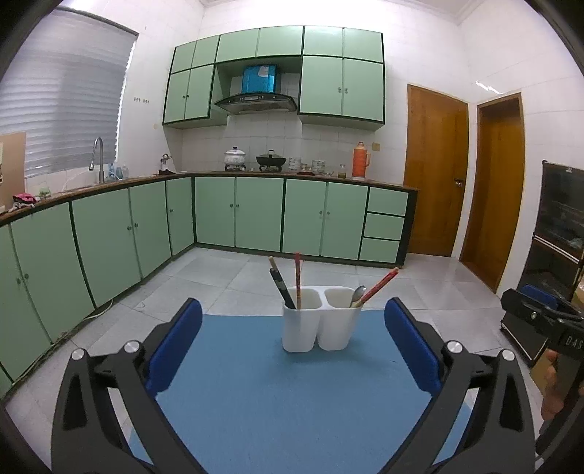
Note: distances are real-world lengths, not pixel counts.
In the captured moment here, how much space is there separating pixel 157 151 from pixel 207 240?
46.35 inches

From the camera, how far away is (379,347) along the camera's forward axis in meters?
0.43

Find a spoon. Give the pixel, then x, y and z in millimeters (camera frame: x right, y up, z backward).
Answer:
(356, 296), at (125, -113, -423)

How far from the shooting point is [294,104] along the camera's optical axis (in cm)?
194.5

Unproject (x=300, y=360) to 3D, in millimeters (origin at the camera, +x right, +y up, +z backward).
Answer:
(15, -240, -401)

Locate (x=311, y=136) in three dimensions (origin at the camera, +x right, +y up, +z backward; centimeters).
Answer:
(19.9, 111.6, -226.1)

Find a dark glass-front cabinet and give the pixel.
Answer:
(558, 233)

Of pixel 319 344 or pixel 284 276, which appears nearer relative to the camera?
pixel 319 344

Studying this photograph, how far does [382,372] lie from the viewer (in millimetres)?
363

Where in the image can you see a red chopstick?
[297, 277]

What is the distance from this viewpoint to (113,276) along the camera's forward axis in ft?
3.64

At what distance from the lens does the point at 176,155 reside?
2.39 metres

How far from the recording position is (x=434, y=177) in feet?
7.17

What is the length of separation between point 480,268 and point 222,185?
3031mm

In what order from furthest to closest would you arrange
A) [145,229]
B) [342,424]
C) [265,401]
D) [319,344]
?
[145,229]
[319,344]
[265,401]
[342,424]

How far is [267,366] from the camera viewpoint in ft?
1.25

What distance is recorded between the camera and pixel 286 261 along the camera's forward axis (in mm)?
2070

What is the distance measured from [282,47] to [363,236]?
6.609 ft

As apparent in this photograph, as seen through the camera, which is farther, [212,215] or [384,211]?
[212,215]

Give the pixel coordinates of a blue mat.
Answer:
[256, 382]

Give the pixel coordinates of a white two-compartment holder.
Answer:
(321, 327)

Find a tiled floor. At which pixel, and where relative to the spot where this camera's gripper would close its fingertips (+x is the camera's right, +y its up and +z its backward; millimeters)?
(226, 270), offset (-565, -226, -1695)

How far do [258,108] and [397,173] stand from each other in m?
1.68
